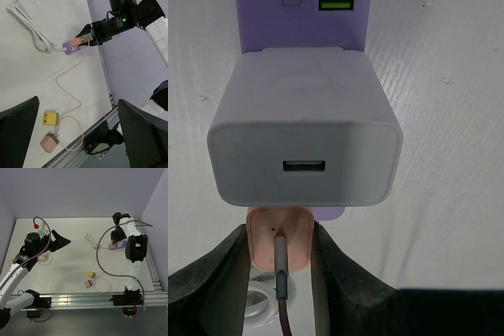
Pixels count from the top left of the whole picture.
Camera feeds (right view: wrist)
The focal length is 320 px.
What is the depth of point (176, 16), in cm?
14.5
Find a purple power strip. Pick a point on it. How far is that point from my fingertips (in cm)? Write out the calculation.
Where the fingertips would meet: at (280, 233), depth ≈ 14.9 cm
Purple power strip: at (301, 20), depth ≈ 11.1 cm
Ahead = object depth − fingertip depth = 11.1 − 14.9 = -3.8 cm
Right of the fingertips ≈ 0.9 cm
Down from the fingertips ≈ -7.9 cm
Straight-line distance = √(ahead² + right² + down²) = √((-3.8)² + 0.9² + (-7.9)²) = 8.8 cm
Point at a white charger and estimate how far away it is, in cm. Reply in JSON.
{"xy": [304, 130], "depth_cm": 8.3}
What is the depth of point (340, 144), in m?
0.085
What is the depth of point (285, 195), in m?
0.096
